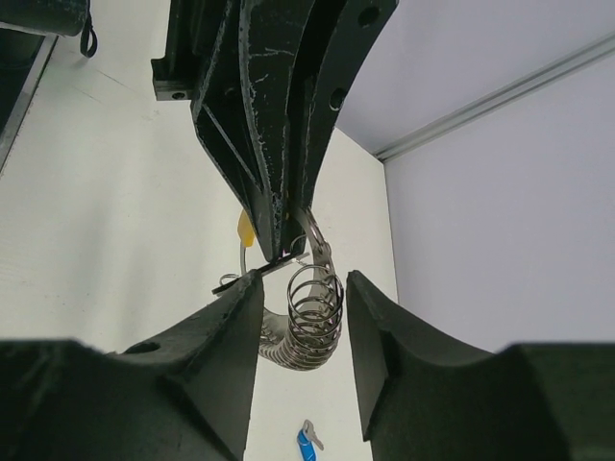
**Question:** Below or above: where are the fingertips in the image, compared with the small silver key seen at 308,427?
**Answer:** The fingertips appear above the small silver key seen at 308,427 in the image.

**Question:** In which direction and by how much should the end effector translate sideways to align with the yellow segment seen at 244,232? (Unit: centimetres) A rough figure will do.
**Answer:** Around 4 cm left.

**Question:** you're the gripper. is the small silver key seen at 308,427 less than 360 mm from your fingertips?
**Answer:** Nope.

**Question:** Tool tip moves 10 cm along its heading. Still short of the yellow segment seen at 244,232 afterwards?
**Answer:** Nope.

